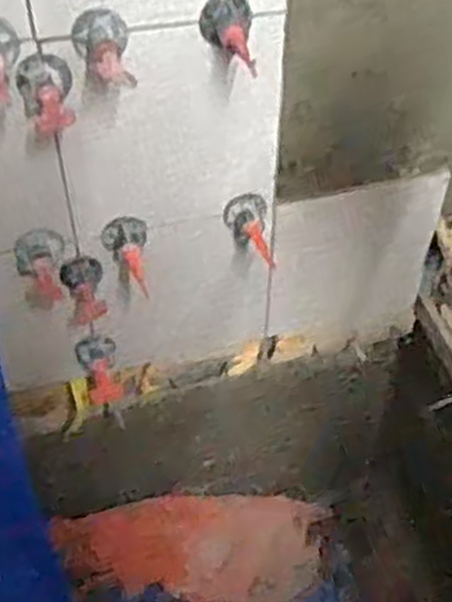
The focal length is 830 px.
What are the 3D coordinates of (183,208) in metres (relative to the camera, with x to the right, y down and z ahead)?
(-0.030, -0.066, 0.630)

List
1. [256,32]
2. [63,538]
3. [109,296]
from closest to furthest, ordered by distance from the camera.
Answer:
1. [256,32]
2. [109,296]
3. [63,538]

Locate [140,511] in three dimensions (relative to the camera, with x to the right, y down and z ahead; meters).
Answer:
(-0.096, 0.238, 0.914)

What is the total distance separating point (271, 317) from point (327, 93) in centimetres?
21.7

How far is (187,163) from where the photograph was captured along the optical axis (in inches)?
23.80

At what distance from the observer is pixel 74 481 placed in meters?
0.87

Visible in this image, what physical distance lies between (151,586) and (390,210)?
493 millimetres

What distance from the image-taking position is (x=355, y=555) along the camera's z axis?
92.5 centimetres

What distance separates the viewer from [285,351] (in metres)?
0.78

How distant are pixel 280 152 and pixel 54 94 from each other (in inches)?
7.30

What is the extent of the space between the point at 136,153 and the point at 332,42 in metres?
0.15

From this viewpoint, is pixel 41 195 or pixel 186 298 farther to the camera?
pixel 186 298

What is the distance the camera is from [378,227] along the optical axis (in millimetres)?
702

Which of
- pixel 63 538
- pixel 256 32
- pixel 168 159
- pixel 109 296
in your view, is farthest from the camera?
pixel 63 538

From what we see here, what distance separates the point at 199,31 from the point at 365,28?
125 mm

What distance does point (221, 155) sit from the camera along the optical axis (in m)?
0.60

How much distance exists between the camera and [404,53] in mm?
612

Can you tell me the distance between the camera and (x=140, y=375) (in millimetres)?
754

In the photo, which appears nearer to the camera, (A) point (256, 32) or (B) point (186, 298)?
(A) point (256, 32)

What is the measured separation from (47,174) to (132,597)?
510 millimetres

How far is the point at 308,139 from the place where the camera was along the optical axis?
62.2cm

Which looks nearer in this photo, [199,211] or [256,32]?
[256,32]

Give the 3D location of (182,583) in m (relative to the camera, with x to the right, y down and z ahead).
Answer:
(-0.050, 0.323, 0.912)
